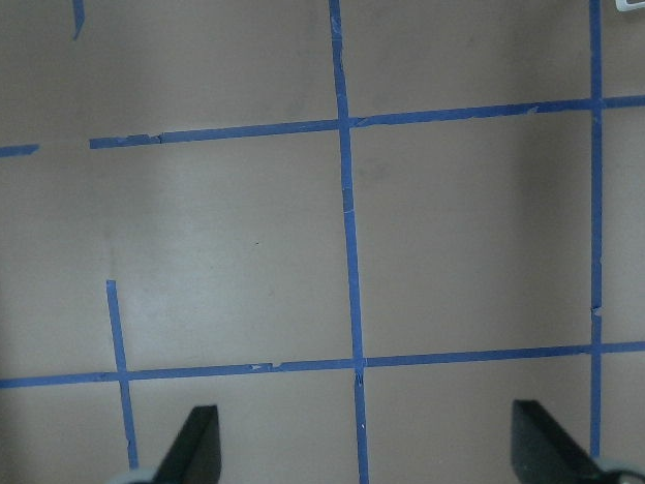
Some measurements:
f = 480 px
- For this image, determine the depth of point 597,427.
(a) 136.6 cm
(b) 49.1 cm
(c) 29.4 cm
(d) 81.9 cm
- (b) 49.1 cm
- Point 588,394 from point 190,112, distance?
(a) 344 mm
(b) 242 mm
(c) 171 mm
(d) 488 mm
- (d) 488 mm
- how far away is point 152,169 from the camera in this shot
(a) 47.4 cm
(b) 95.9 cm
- (a) 47.4 cm
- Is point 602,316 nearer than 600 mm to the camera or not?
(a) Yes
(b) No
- (a) Yes
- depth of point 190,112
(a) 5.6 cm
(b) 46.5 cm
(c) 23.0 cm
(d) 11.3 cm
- (b) 46.5 cm
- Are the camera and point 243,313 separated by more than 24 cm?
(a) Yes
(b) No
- (a) Yes
